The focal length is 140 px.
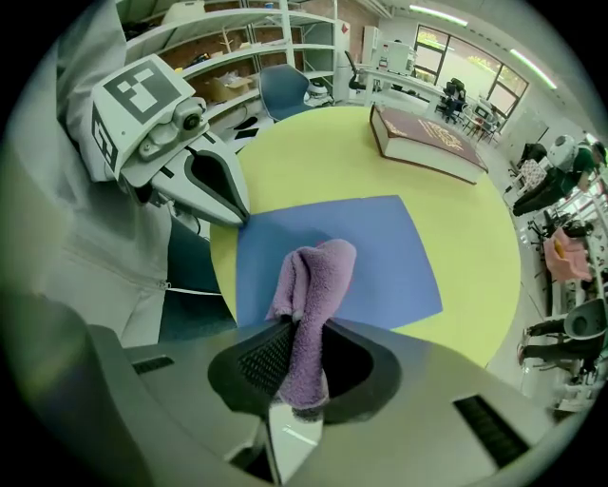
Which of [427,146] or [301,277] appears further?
[427,146]

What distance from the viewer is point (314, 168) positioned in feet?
0.656

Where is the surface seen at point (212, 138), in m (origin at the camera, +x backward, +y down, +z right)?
(-0.125, -0.127, -0.113)

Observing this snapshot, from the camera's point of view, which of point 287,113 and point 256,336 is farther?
point 287,113

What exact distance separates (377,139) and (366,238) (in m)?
0.219

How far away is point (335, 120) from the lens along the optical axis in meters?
0.259

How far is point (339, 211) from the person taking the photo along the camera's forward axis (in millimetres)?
169

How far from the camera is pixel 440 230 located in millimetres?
150

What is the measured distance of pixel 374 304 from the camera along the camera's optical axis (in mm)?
127

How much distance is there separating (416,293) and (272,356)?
0.147m

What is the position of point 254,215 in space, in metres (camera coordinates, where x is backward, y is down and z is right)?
(-0.176, -0.040, -0.070)

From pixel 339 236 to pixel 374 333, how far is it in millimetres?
106

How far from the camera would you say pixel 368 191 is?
0.585 feet

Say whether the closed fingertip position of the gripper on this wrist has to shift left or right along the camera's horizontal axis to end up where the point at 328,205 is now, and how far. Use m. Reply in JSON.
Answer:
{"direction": "right", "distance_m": 0.031}

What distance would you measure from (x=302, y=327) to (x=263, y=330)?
0.094ft

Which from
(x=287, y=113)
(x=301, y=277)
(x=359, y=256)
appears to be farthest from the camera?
(x=287, y=113)

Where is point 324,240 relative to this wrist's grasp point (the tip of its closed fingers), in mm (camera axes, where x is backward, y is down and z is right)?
(-49, -60, 24)

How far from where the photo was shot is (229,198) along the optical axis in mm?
151

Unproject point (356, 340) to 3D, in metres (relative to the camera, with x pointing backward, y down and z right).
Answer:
(-0.064, 0.048, 0.025)

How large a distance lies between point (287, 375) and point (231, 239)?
15.5cm

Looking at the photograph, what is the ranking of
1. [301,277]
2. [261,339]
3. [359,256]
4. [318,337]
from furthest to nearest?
[359,256]
[301,277]
[318,337]
[261,339]

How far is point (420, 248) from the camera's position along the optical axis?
143mm

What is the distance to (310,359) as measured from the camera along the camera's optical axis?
8.3 centimetres

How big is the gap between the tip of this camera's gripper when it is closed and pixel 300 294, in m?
0.016

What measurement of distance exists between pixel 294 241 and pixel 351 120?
323mm

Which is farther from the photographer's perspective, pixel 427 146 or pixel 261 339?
pixel 427 146

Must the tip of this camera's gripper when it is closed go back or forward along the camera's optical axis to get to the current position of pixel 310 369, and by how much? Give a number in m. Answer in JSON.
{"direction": "back", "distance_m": 0.025}
